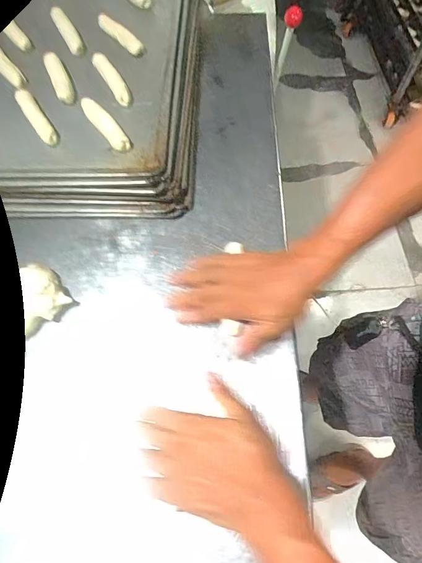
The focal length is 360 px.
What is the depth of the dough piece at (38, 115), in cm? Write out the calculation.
Edges: (17, 89), (55, 146)
Actual size ≈ 9.0 cm
Apparent size = √((55 - 17)² + (146 - 89)²) = 69 px
Distance = focal length · actual size / apparent size = 360 · 9.0 / 69 = 47.0 cm
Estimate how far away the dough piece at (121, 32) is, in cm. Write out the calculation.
Edges: (98, 15), (143, 53)
Actual size ≈ 8.9 cm
Apparent size = √((143 - 98)² + (53 - 15)²) = 59 px
Distance = focal length · actual size / apparent size = 360 · 8.9 / 59 = 54.3 cm
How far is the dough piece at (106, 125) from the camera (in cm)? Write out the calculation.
Edges: (83, 97), (128, 151)
Actual size ≈ 9.0 cm
Apparent size = √((128 - 83)² + (151 - 97)²) = 70 px
Distance = focal length · actual size / apparent size = 360 · 9.0 / 70 = 46.3 cm
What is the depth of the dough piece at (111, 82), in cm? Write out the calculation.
Edges: (95, 53), (129, 105)
Actual size ≈ 8.7 cm
Apparent size = √((129 - 95)² + (105 - 53)²) = 62 px
Distance = focal length · actual size / apparent size = 360 · 8.7 / 62 = 50.5 cm
